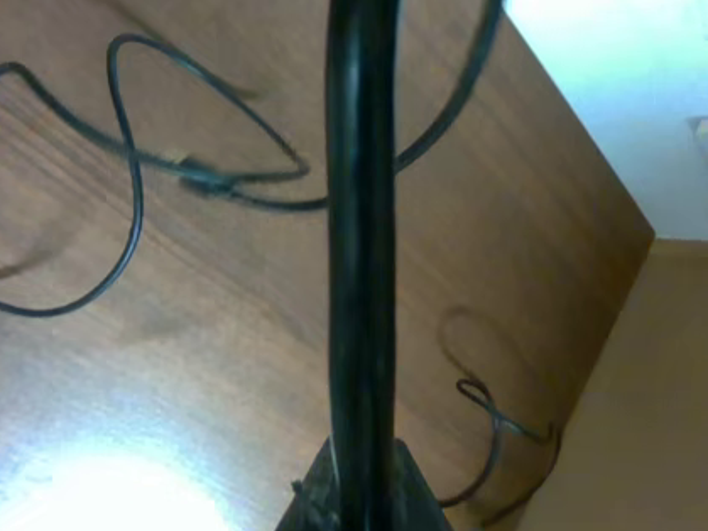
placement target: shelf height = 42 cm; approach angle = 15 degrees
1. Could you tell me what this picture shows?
A black pole-like part stands upright in front of a brown wood-grain surface with dark cables lying across it and a bright glare at the lower left.
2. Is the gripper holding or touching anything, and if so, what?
Nothing that can be clearly seen
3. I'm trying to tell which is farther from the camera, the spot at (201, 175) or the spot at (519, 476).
the spot at (519, 476)
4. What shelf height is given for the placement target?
42 cm
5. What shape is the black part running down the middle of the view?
A long, straight bar
